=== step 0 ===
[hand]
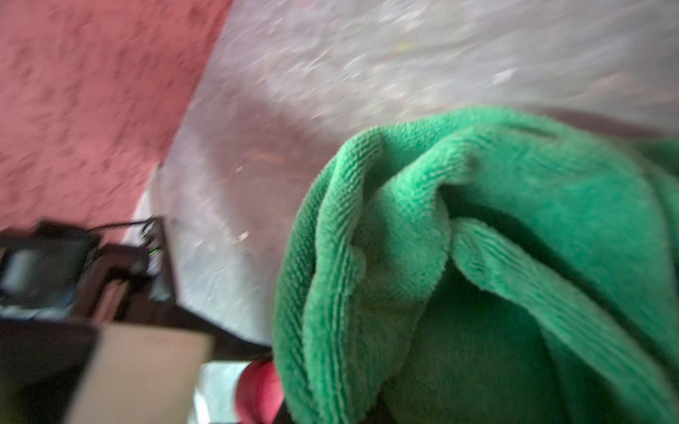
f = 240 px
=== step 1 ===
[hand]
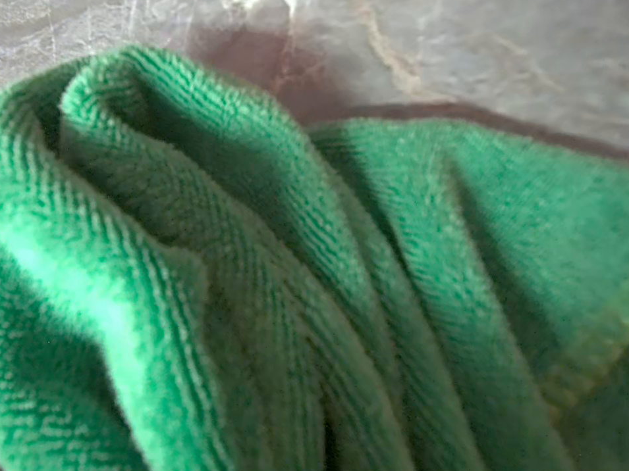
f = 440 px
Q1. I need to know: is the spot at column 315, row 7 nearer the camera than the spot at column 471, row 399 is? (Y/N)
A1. N

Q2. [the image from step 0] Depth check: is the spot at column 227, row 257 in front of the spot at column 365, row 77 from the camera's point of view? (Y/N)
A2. N

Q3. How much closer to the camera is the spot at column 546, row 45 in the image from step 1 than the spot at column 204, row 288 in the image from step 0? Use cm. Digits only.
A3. 16.4

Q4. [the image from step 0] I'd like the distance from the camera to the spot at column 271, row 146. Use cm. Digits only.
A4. 23.8

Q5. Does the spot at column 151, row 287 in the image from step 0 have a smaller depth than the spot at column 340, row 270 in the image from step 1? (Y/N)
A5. N

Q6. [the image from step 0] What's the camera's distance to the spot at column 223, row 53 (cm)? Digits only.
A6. 42.6

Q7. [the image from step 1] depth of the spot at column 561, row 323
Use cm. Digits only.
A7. 8.6

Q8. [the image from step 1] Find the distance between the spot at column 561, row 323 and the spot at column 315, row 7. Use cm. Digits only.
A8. 8.1

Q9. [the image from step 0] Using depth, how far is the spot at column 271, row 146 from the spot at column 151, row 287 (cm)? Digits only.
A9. 15.2

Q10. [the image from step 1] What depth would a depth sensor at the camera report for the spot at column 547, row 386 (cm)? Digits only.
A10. 8.6

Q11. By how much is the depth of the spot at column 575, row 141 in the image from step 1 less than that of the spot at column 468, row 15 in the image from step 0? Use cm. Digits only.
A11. 3.6

